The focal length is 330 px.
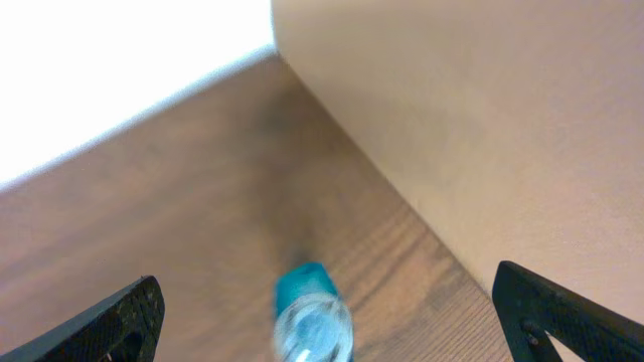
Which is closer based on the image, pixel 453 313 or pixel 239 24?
pixel 453 313

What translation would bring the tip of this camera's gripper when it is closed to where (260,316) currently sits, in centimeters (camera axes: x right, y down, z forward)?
(-5.2, 8.7, 19.5)

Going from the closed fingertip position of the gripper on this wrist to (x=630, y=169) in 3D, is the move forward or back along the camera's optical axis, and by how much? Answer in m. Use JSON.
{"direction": "forward", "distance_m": 0.060}

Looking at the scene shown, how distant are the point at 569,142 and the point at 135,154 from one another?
1.195ft

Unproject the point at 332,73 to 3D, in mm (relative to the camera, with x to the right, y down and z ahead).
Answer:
(13, -105, 324)

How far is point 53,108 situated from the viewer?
28.4 centimetres

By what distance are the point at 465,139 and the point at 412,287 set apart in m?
0.155

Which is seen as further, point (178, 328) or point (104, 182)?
point (104, 182)

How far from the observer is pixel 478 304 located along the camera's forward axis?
0.307m

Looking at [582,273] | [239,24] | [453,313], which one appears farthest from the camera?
[239,24]

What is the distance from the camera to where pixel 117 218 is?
12.29 inches

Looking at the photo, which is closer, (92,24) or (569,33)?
(569,33)

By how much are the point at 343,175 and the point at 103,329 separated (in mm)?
290

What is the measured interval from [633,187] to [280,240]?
0.255 meters

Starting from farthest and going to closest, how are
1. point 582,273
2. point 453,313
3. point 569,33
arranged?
1. point 453,313
2. point 582,273
3. point 569,33

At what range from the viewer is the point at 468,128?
0.717ft

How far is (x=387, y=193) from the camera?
1.133 ft

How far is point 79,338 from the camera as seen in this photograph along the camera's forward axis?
2.55 inches

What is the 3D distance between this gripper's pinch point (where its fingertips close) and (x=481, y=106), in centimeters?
16.7

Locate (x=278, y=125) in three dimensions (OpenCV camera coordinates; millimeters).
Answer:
(-46, -61, 366)

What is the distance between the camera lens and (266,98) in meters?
0.378

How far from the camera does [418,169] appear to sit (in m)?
0.294

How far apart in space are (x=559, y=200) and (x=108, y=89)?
0.372 metres

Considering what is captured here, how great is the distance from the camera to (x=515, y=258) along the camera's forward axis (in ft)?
0.823

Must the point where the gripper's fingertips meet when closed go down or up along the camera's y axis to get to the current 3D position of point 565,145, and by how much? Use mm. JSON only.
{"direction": "up", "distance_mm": 53}

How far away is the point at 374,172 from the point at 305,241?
0.106 m

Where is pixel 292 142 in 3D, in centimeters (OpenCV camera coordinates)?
(-2.9, -4.1, 35.9)
